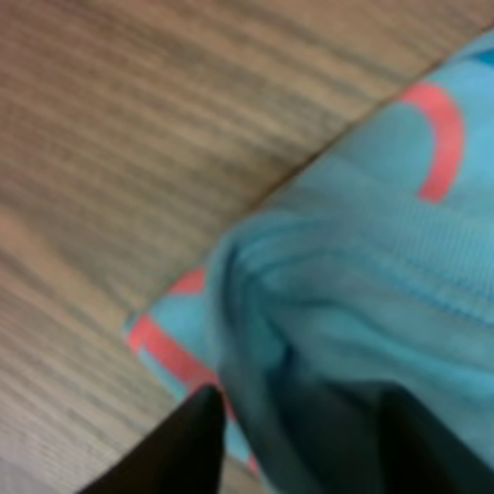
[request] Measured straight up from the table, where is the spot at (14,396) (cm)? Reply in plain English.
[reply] Its height is 0.0 cm.
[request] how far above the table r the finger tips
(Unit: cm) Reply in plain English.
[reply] The tips are 6.1 cm up.
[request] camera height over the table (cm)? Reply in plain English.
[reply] It's 15.3 cm up.
